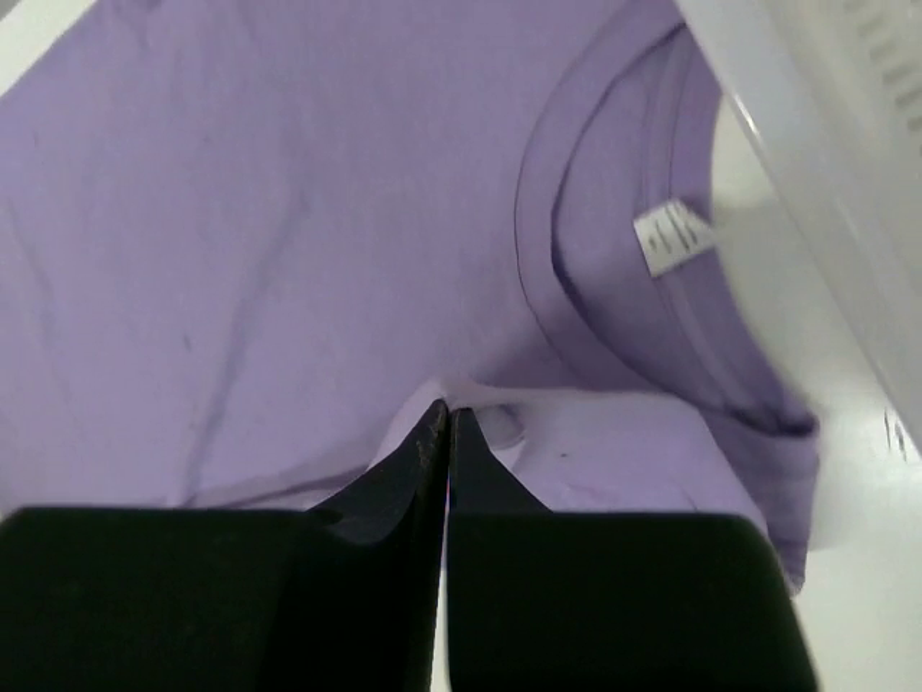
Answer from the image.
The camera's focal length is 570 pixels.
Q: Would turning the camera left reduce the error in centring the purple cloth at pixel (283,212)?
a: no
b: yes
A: b
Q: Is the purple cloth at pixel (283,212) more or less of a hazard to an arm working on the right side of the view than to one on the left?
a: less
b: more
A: a
